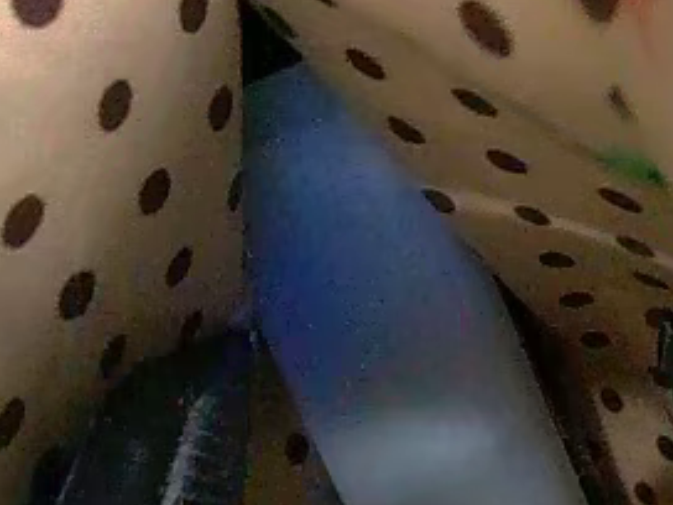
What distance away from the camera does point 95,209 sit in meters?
0.077

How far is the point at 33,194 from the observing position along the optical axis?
0.072 metres

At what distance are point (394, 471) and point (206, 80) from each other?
0.055 meters

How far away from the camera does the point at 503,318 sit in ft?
0.382

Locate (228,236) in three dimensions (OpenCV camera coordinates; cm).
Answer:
(-1.1, -0.2, 10.0)

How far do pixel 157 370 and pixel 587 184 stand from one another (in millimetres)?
42

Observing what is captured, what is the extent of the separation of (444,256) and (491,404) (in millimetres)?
19

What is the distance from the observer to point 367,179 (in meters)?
0.107

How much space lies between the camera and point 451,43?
0.245ft

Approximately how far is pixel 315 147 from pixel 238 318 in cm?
2.1

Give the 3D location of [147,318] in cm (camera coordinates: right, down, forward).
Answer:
(-1.7, 0.6, 8.9)

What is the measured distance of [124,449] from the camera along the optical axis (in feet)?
0.252

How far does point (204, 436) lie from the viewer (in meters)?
0.080

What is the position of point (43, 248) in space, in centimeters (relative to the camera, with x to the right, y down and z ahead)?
(-2.2, 0.0, 7.4)

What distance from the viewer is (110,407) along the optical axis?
83 mm

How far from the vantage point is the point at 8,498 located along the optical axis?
77 mm
